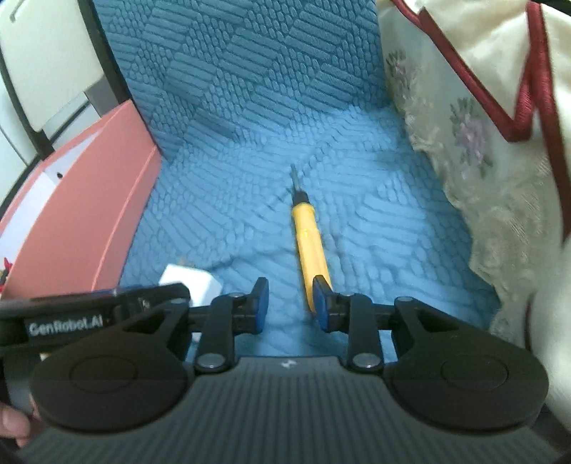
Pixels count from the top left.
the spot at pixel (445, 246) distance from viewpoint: 19.6 cm.
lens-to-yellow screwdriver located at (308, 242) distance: 20.8 cm.
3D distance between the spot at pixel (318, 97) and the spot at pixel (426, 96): 15.3 cm.
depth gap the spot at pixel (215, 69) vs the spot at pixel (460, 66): 16.6 cm.
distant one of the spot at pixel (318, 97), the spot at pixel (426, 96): The spot at pixel (318, 97).
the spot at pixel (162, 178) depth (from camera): 36.3 cm.
